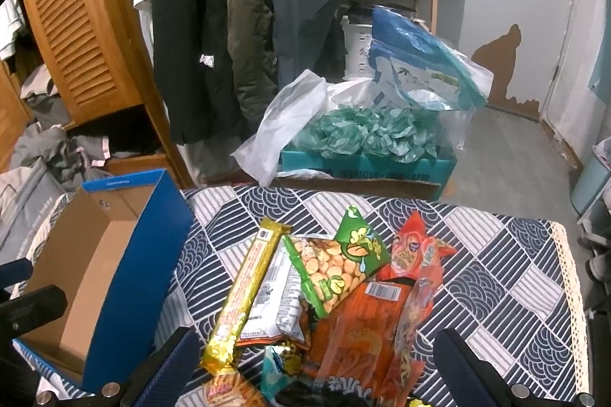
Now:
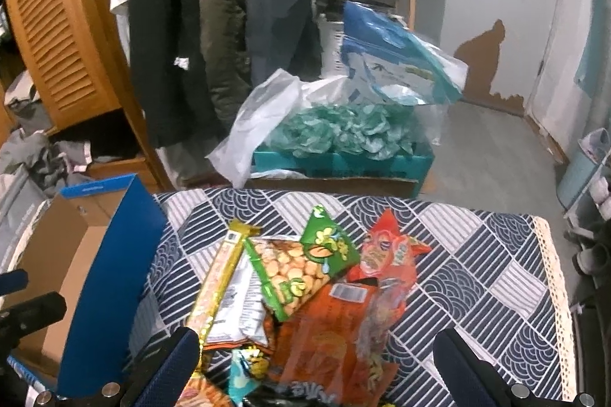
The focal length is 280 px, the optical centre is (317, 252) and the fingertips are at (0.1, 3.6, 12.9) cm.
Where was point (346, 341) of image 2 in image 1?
[381, 338]
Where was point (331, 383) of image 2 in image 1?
[366, 379]
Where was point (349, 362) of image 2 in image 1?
[384, 358]
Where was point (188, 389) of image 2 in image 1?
[222, 385]
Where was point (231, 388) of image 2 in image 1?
[263, 384]
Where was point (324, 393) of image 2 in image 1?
[361, 388]
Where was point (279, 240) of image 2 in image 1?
[316, 239]
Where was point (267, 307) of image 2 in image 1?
[305, 304]
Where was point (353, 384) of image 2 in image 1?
[388, 380]
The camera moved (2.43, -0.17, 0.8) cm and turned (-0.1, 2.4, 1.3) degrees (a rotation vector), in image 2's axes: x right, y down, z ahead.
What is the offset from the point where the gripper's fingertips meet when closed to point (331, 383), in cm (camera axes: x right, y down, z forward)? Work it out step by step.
Match in image 1: (366, 379)
Lens distortion: too large to triangulate
Depth ≈ 21.2 cm
Right of the camera ≈ 1.1 cm
Down from the camera ≈ 10.8 cm
From the fingertips = (right, down, depth) - fingertips = (1.1, 10.8, 21.2) - (0.1, 3.6, 12.9) = (1.0, 7.2, 8.3) cm
Between the fingers? no
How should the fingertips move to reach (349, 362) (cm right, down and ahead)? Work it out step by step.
Match in image 1: (384, 358)
Lens distortion: too large to triangulate
Depth ≈ 21.9 cm
Right of the camera ≈ 2.7 cm
Down from the camera ≈ 9.1 cm
From the fingertips = (right, down, depth) - fingertips = (2.7, 9.1, 21.9) - (0.1, 3.6, 12.9) = (2.6, 5.5, 9.0) cm
Between the fingers? no
